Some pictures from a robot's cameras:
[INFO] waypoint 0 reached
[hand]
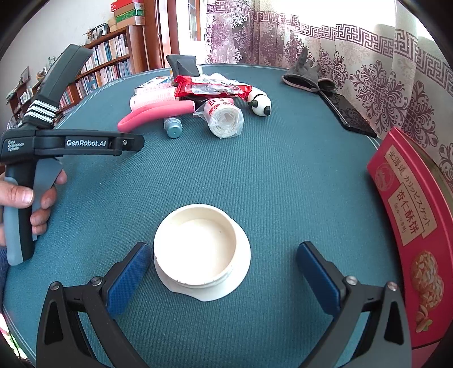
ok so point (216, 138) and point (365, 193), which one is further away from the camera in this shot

Point (216, 138)

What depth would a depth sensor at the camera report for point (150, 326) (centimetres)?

7.8cm

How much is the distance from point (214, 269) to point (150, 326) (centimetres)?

6.0cm

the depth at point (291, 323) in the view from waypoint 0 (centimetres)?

7.9cm

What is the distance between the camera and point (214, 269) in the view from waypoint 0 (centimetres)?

8.8cm

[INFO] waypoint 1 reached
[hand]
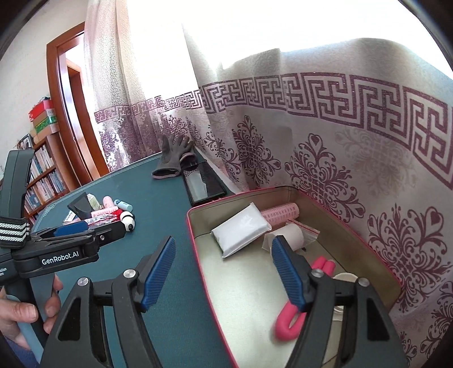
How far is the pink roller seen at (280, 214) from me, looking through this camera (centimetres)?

26.0cm

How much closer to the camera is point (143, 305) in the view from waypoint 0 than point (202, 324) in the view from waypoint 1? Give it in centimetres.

7.4cm

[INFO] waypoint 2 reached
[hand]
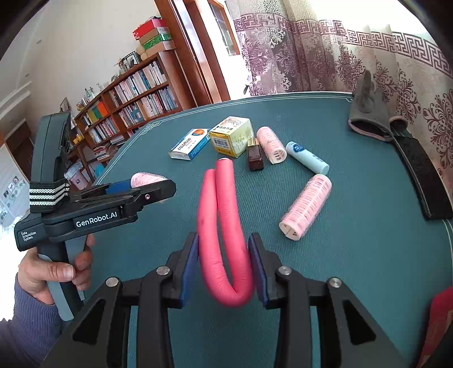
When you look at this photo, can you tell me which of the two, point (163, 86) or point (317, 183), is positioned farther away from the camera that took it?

Point (163, 86)

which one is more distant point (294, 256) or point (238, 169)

Point (238, 169)

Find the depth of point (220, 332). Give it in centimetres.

11.3cm

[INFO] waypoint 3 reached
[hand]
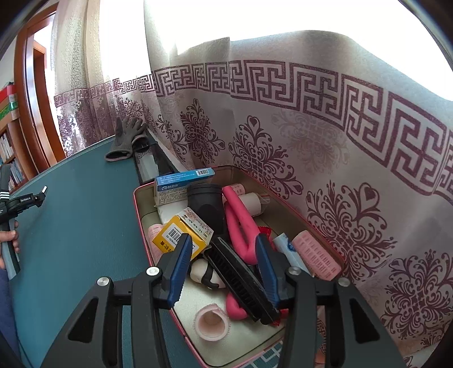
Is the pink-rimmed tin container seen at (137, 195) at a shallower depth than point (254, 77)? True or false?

False

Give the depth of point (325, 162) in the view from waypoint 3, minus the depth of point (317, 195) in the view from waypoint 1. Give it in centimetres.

-7.3cm

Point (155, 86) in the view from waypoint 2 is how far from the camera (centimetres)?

115.7cm

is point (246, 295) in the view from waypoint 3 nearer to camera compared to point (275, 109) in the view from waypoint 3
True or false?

True

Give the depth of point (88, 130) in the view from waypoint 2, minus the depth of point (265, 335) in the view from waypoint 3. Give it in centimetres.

150.3cm

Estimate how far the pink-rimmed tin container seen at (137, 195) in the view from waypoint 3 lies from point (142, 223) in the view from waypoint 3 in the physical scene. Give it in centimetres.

4.8cm

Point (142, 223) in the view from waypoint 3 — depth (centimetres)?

24.6cm

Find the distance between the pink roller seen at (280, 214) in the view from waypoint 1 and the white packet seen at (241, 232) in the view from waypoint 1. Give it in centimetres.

7.5cm

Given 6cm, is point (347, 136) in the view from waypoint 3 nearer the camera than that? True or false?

False

